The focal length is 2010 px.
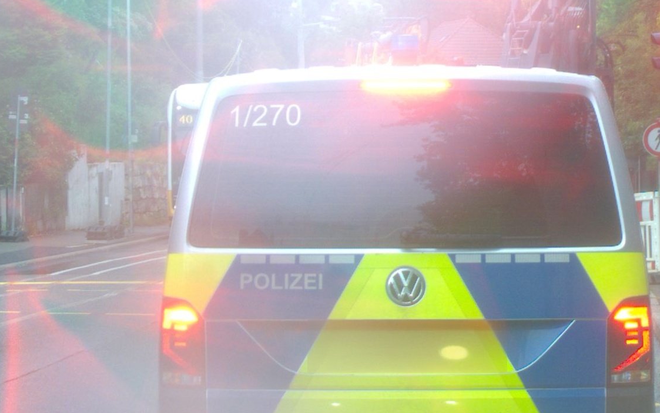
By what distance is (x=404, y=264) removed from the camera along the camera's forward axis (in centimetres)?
697

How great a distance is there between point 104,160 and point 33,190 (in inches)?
304

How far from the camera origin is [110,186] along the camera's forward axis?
161 ft

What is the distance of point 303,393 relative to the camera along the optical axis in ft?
23.1

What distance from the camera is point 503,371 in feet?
22.9

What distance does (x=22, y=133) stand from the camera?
42.7m

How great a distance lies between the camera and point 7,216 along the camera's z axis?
41.0 m

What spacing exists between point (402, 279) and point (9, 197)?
34.8 m

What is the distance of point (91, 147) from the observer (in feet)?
153

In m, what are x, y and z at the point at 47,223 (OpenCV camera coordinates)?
(-6.02, 0.36, 43.14)

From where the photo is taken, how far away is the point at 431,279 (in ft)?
22.8

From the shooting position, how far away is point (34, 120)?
4077 cm

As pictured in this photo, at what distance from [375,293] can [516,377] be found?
1.87 feet

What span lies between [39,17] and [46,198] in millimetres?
4109

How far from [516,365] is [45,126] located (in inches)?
1359

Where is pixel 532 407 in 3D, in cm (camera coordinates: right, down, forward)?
(70, 69, 695)

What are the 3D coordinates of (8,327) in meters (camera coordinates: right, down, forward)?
(-3.06, 1.14, 19.31)
